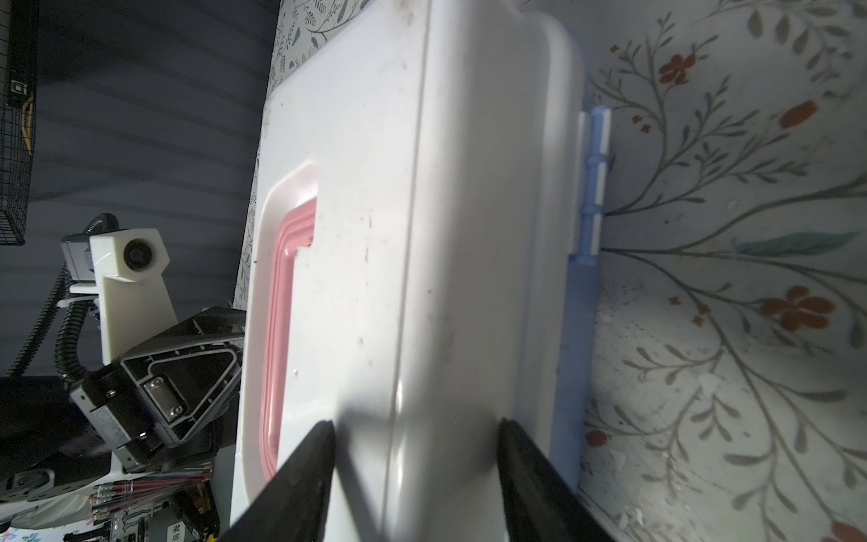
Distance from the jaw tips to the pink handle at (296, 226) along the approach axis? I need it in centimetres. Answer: ~6.4 centimeters
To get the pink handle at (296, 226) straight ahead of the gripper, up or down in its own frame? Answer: up
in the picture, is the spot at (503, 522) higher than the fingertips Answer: no
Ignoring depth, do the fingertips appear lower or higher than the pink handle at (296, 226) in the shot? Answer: lower
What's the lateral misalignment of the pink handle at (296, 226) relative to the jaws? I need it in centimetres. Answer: 5.1 centimeters to the left
